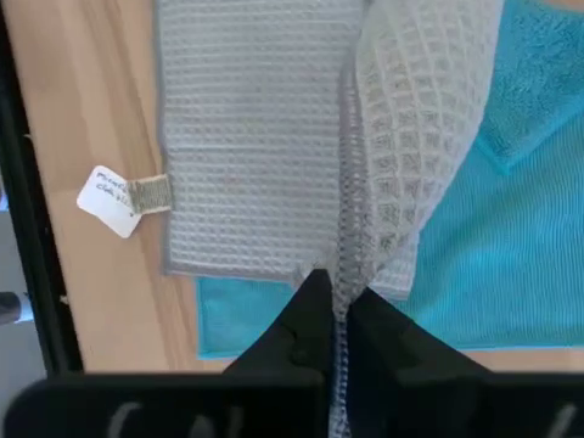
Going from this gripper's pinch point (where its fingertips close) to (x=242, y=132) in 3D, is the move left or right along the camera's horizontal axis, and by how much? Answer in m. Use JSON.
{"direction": "left", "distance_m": 0.046}

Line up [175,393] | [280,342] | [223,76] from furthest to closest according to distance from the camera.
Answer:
[223,76] > [280,342] > [175,393]

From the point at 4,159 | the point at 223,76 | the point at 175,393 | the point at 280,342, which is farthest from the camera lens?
the point at 4,159

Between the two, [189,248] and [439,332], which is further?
[189,248]

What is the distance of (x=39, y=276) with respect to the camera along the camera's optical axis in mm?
298

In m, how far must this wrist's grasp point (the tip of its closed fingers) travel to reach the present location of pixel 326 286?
0.02

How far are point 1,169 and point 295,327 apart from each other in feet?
1.08

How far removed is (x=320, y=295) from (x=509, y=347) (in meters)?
0.21

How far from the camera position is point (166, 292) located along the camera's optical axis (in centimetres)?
28.2

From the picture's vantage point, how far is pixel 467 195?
0.787ft

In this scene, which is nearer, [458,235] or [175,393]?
[175,393]

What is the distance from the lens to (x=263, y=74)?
0.27 meters

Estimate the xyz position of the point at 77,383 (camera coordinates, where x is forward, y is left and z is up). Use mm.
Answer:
(34, 18, -14)

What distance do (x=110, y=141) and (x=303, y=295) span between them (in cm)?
25.4

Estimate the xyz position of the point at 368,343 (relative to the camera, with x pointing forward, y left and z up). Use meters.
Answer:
(0.070, -0.014, -0.022)

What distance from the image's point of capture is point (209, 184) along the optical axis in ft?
0.90

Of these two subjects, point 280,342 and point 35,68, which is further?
point 35,68

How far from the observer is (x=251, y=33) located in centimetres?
26.6

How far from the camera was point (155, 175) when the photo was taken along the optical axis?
28.2 centimetres

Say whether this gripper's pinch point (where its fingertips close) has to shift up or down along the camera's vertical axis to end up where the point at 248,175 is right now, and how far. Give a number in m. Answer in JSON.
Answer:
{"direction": "up", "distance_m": 0.048}

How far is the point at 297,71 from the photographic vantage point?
26.1 cm

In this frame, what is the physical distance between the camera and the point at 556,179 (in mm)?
231

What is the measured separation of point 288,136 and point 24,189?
0.675ft

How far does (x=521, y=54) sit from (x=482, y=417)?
26.1 cm

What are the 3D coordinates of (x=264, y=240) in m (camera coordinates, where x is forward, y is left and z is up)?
(0.268, 0.018, -0.014)

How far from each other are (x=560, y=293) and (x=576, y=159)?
0.263 feet

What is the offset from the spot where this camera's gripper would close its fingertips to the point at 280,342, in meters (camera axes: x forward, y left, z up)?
(-0.044, 0.014, -0.002)
